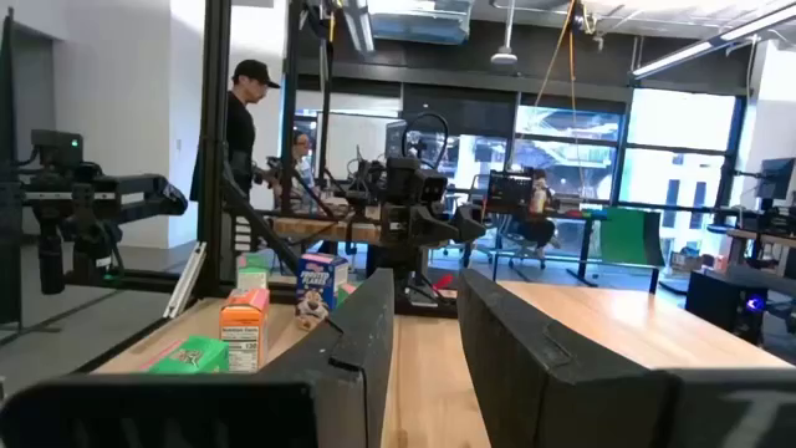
For alignment with the orange box at (x=244, y=311), what lateral step should the arm take in inches? Round it. 7 to the left
How far ahead along the tool axis is the orange box at (x=244, y=311) from the TCP in inches? Round it. Digits only. 10
Estimate the vertical offset, in the gripper's frame, from the end-effector axis to the orange box at (x=244, y=311). [inches] Round it. 7 down
